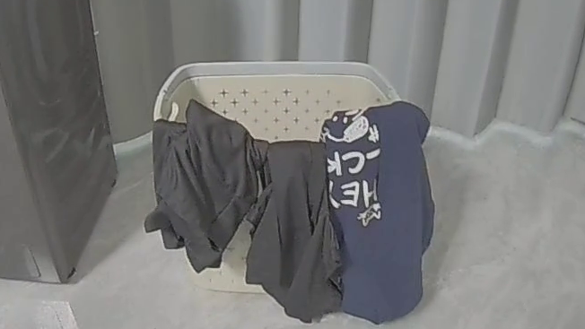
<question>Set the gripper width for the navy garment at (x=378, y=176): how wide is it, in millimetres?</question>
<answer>147 mm</answer>
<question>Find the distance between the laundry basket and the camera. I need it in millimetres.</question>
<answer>It's roughly 894 mm from the lens.</answer>
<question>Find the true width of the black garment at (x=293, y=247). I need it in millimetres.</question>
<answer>119 mm, roughly.</answer>
